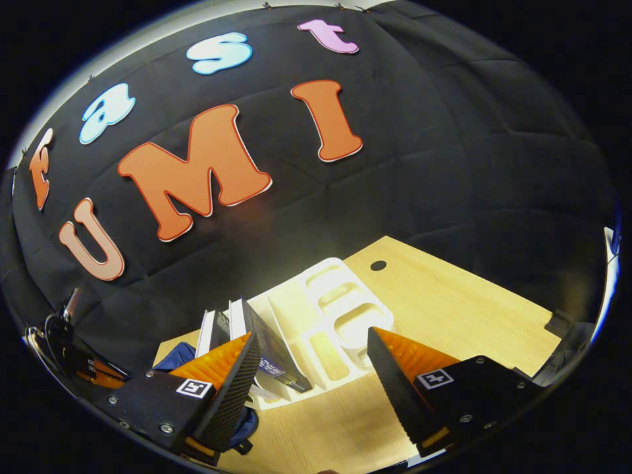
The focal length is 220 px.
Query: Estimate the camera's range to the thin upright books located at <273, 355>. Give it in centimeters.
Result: The thin upright books located at <273, 355> sits about 31.2 cm away.
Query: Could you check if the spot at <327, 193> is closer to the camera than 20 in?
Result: no
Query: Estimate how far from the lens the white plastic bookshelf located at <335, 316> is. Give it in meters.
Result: 0.349 m, roughly.
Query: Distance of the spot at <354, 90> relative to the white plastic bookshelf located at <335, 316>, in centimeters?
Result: Just about 73.5 cm.
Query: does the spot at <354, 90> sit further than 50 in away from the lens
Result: no
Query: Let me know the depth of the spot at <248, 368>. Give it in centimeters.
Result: The depth is 10.0 cm.
